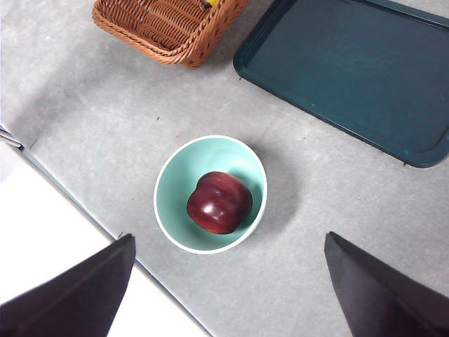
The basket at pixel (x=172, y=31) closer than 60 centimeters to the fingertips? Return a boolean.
True
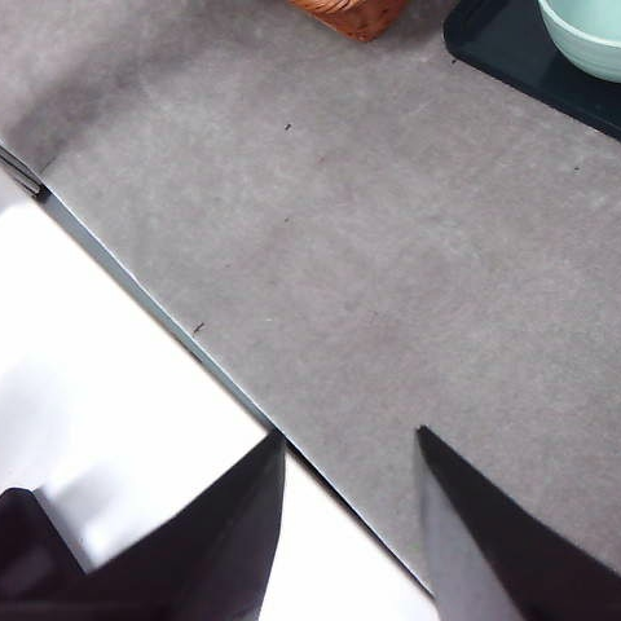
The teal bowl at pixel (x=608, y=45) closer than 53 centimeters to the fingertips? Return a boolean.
True
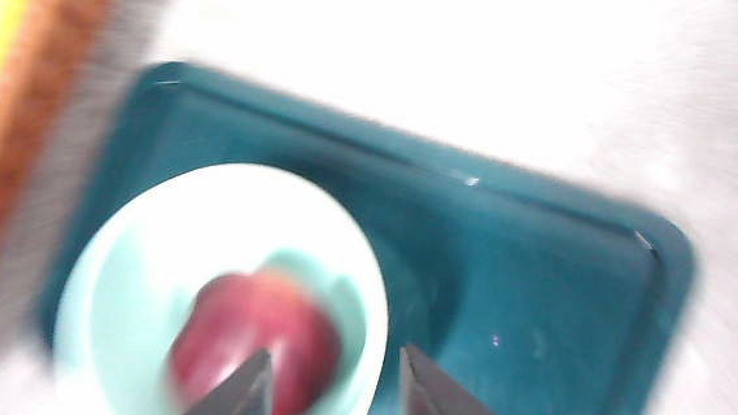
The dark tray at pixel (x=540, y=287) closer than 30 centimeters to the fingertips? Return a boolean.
True
